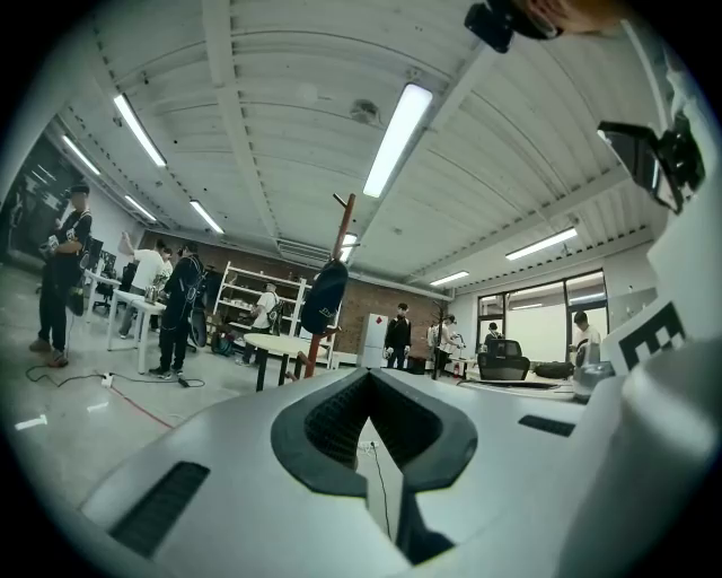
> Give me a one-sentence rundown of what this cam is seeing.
A fisheye view from a gripper shows a large indoor workspace with several people standing around, white tables, shelving and long ceiling lights.
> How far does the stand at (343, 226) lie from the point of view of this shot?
0.73 m
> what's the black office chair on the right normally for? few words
Sitting at a desk
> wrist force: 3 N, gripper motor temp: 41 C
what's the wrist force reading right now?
The wrist force reads 3 N.
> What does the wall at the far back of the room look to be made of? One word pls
Brick
